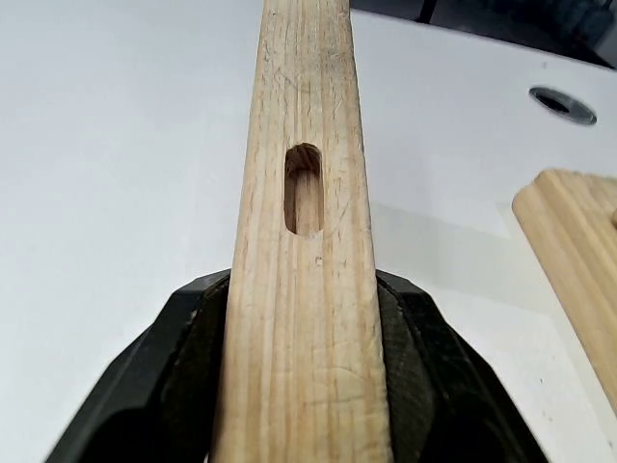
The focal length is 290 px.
Input: What's the range from the camera to the spot at pixel (302, 15), in centimeters?
Output: 12.4
Input: depth of the loose wooden leg seen at (304, 116)
(Unit: centimeters)
Output: 10.2
Input: hey which is further back, the spot at pixel (306, 301) or the spot at pixel (557, 126)
Output: spot at pixel (557, 126)
Input: I'm checking: the spot at pixel (193, 297) further than 4 centimeters from the camera?
Output: yes
Input: Please estimate how far the loose wooden leg seen at (304, 116) lies from the spot at pixel (598, 129). (Unit: centimeters)
Output: 31.1
Input: What depth does the camera see the spot at pixel (103, 299) at, in centimeters?
Output: 11.4
